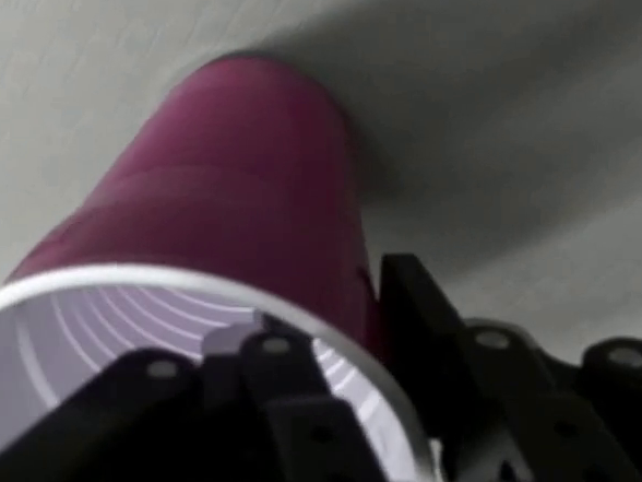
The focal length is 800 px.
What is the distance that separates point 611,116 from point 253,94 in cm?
10.8

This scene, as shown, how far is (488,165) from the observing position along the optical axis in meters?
0.250

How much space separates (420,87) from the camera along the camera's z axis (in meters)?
0.234

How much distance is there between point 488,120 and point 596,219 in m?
0.051

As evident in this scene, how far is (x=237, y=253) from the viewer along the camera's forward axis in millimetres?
126

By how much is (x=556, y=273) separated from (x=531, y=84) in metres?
0.070

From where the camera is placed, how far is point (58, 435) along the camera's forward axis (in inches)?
3.89

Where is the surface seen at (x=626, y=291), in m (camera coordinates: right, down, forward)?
(0.098, 0.016, 0.281)

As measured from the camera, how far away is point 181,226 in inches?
5.07

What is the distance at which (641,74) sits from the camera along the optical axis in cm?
23.5

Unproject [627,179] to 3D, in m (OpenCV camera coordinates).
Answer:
(0.090, -0.018, 0.255)

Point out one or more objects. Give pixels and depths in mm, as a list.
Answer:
- purple cup (241, 179): 151 mm

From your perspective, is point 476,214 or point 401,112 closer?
point 401,112

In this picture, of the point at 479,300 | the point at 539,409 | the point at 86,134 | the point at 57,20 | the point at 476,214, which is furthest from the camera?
the point at 479,300

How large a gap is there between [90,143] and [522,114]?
0.421ft

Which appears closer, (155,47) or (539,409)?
(539,409)

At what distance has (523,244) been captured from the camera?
26.9 cm

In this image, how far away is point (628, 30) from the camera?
0.227 metres
